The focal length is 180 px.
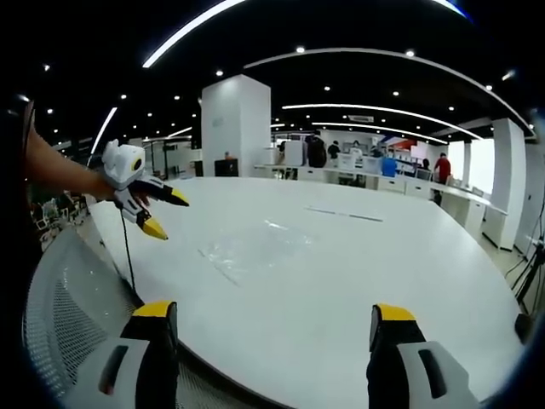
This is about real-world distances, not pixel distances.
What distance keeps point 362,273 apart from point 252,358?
23.8 cm

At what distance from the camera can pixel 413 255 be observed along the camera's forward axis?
0.33 m

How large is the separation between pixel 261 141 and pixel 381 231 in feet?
9.81

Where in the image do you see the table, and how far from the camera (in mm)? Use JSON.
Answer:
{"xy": [358, 282], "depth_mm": 273}

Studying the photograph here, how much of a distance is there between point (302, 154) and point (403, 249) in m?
2.36

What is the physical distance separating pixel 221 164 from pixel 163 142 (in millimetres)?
3655

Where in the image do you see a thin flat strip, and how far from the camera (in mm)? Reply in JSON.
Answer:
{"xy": [364, 217], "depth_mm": 571}

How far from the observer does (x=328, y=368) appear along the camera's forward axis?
13.8 centimetres

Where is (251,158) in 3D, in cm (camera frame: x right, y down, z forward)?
(-36.3, -102.5, 291.6)

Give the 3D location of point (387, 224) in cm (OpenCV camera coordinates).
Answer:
(37.9, 1.6, 51.0)

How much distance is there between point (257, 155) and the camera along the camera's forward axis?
9.908 feet

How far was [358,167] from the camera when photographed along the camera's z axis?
2.31 meters

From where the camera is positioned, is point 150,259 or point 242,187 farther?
point 242,187

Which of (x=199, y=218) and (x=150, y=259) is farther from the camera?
(x=199, y=218)

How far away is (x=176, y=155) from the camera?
4703mm

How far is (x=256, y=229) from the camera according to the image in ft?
1.61

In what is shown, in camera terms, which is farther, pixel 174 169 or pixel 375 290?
pixel 174 169

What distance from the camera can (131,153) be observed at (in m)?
0.22

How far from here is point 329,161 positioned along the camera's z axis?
2.52 meters

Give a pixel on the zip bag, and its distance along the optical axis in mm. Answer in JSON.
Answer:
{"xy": [247, 251], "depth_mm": 382}
